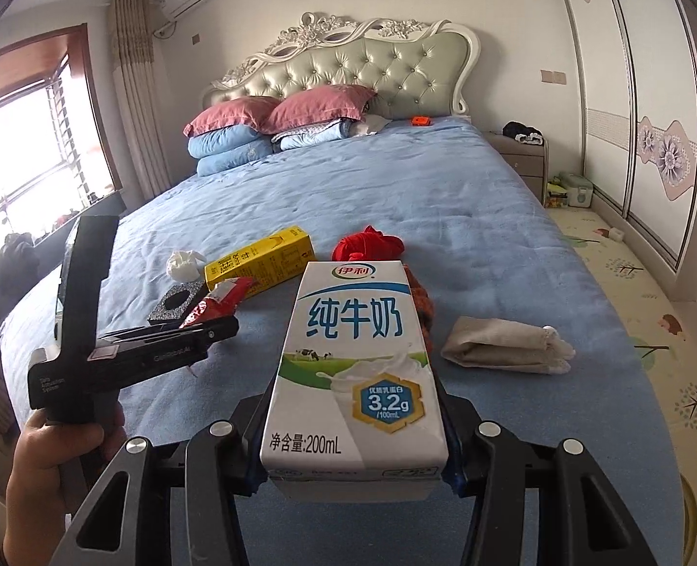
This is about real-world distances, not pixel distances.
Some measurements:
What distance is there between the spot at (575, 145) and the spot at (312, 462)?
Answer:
~238 centimeters
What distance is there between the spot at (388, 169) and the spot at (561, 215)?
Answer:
~140 centimeters
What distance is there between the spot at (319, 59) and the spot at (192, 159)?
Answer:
~141 centimeters
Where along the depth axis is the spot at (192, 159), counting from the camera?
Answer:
~225 centimeters
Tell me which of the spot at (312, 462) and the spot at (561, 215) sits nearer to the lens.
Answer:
the spot at (312, 462)
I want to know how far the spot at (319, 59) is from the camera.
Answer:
~161 centimeters
